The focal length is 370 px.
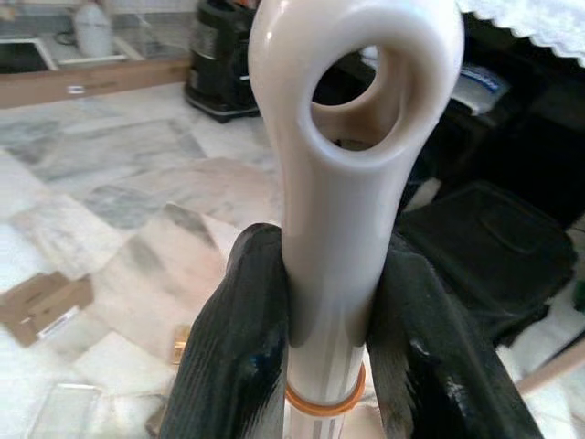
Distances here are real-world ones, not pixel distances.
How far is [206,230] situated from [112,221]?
0.855 feet

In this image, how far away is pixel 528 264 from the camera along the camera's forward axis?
3.138ft

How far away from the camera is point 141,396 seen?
759 mm

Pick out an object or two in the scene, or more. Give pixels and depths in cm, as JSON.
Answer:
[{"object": "broom handle", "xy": [338, 183], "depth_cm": 5.9}]

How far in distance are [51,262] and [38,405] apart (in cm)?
35.1

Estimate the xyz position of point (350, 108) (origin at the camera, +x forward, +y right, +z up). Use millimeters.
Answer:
(69, 10, 20)

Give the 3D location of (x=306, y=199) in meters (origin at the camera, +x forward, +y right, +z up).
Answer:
(0.062, 0.002, 0.003)

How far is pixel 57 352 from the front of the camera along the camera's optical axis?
0.79m

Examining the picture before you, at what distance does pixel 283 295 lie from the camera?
7.0 cm

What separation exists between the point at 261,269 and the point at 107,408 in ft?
2.75

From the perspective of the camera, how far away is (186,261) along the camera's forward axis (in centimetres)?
101.4

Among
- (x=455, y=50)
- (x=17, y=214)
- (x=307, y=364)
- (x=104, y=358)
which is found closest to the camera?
(x=455, y=50)

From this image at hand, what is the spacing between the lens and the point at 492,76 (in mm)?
1103

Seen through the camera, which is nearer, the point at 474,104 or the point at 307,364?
the point at 307,364

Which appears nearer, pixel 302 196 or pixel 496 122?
pixel 302 196

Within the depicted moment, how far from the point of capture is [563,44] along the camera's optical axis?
2.904 ft

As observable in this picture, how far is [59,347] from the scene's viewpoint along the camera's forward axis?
79.7 centimetres

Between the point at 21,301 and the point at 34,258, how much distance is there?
0.14m
